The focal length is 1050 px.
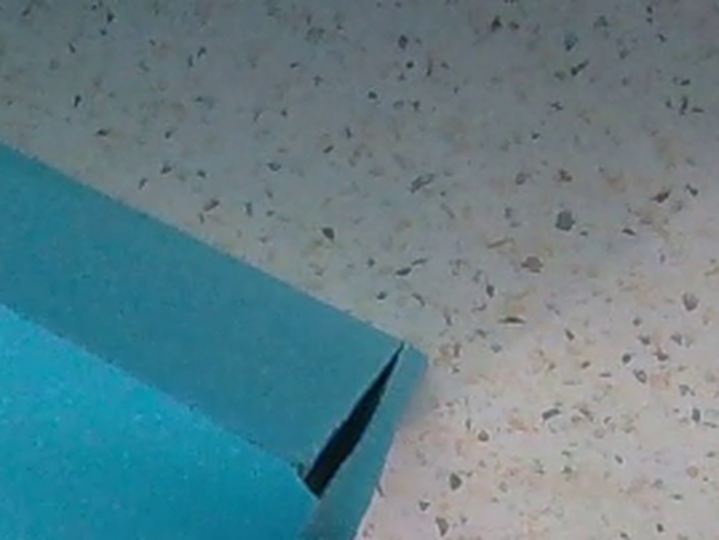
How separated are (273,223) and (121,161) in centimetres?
3.7

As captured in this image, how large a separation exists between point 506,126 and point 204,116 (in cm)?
6.2

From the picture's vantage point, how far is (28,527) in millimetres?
80

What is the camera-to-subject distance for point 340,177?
0.722ft

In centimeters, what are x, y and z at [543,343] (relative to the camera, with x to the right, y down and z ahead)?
(3.6, 1.5, 21.7)

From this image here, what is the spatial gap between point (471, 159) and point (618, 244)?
0.033 metres

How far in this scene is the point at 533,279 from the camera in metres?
0.216

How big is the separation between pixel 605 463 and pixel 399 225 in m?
0.063

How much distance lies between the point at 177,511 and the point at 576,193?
0.473ft

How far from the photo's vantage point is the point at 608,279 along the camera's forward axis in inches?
8.43

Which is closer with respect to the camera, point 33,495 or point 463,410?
point 33,495

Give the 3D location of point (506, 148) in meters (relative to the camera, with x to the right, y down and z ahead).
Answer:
(0.028, -0.023, 0.215)

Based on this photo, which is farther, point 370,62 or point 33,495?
point 370,62

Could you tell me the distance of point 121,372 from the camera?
0.091 metres

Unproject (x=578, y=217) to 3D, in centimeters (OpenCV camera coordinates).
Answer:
(4.2, -1.0, 21.4)

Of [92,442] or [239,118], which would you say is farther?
[239,118]

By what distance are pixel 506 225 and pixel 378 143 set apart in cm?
3.1

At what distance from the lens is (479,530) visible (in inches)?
8.76

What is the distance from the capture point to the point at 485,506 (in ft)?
0.728

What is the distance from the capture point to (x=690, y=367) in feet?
0.699

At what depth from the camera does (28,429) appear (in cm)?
8.5
